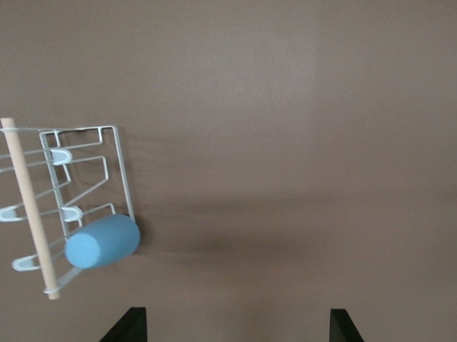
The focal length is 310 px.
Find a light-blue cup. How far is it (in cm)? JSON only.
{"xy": [109, 238], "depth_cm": 48.4}
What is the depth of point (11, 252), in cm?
60.3
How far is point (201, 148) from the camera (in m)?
0.570
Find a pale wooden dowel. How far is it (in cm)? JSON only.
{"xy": [8, 124], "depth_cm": 38.3}
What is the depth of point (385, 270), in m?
0.642
